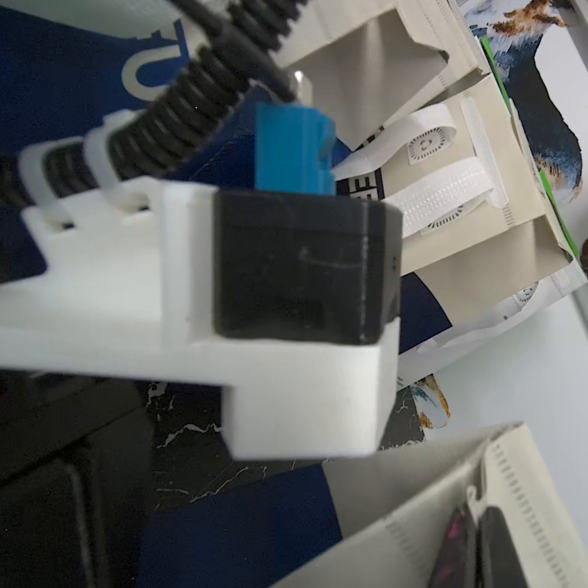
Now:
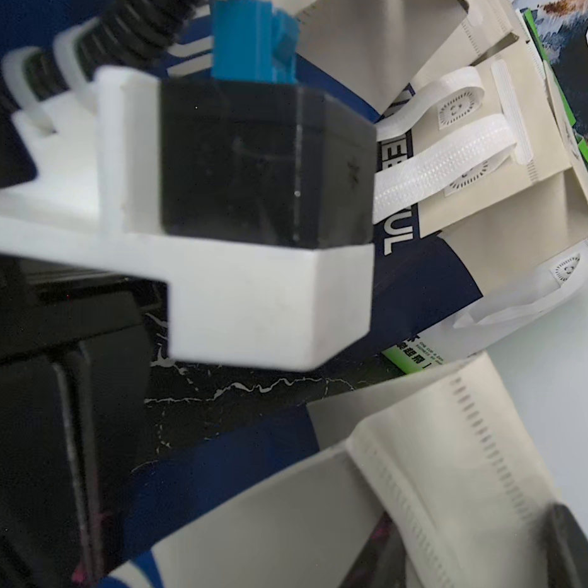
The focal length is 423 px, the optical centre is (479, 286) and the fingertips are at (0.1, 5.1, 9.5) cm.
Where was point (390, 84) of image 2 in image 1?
[364, 123]
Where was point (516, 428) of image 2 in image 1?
[547, 488]
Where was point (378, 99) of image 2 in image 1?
[352, 137]
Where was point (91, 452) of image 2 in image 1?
[102, 551]
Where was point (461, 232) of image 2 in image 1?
[433, 267]
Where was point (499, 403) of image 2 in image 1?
[533, 466]
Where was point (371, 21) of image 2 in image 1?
[349, 64]
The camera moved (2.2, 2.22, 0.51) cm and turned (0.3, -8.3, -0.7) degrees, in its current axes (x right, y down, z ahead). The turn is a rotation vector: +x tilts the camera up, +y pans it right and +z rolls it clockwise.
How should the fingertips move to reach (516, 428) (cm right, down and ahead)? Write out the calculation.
Same point in image 1: (547, 488)
Lens distortion: small
With the camera's turn undone = (547, 488) rotated by (-0.3, 8.3, 0.7) degrees = (609, 499)
Shift in x = 609 - 516 = 93 px
Pixels from centre = 609 - 479 = 130 px
Depth = (focal length · move right - pixels from centre · move ahead) / shift = (423 · 2.2 - 130 · 0.51) / 93 = (930.6 - 66.3) / 93 = 864.3 / 93 = 9.3 cm
Right of the camera ≈ 0.8 cm
Down from the camera ≈ 2.9 cm
Offset = (right, down, depth) - fingertips = (0.8, 2.9, 9.3) - (0.1, 5.1, 9.5) = (0.7, -2.2, -0.2) cm
If I closed now, would that point be between the fingertips? no
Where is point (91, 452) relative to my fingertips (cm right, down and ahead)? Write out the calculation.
Same point in image 1: (102, 551)
Lens distortion: small
With the camera's turn undone = (102, 551) rotated by (-0.3, 8.3, 0.7) degrees = (196, 522)
Shift in x = 196 - 91 = 105 px
Pixels from centre = 196 - 479 = -283 px
Depth = (focal length · move right - pixels from centre · move ahead) / shift = (423 · 2.2 - (-283) · 0.51) / 105 = (930.6 - (-144.33)) / 105 = 1074.93 / 105 = 10.2 cm
Right of the camera ≈ -9.4 cm
Down from the camera ≈ 3.8 cm
Offset = (right, down, depth) - fingertips = (-9.4, 3.8, 10.2) - (0.1, 5.1, 9.5) = (-9.5, -1.3, 0.7) cm
If I closed now, would that point be between the fingertips? no
